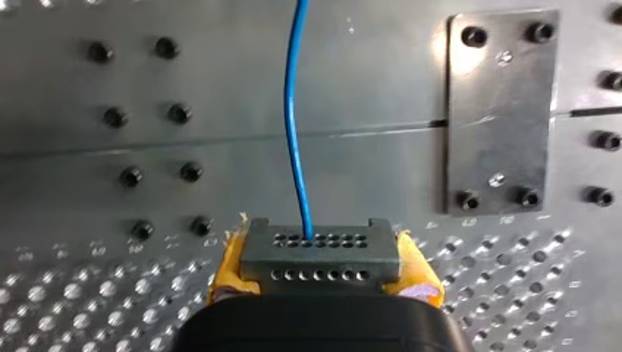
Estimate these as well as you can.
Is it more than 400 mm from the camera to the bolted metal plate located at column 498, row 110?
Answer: nope
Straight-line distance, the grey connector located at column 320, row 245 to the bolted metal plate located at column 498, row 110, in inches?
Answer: 5.5
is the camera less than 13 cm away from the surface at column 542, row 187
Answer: nope
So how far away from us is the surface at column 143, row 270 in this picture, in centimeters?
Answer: 24.3
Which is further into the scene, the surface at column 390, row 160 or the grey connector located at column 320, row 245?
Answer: surface at column 390, row 160
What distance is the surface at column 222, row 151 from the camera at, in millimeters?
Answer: 222
